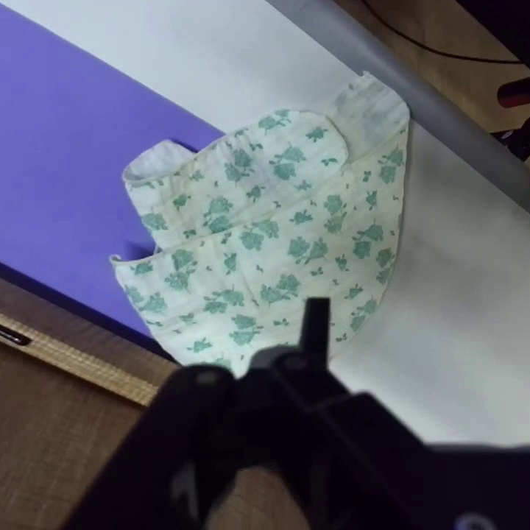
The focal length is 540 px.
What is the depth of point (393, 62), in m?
0.398
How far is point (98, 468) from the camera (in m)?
0.275
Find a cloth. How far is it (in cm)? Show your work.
Location: (270, 210)
Opposite edges: (122, 285), (402, 192)
Span in pixels = sqrt((402 - 122)^2 + (285 - 192)^2) = 295 px
Real span: about 20.8 cm
Depth = focal length * real span / span in pixels = 540 * 20.8 / 295 = 38.1 cm
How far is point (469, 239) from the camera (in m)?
0.435
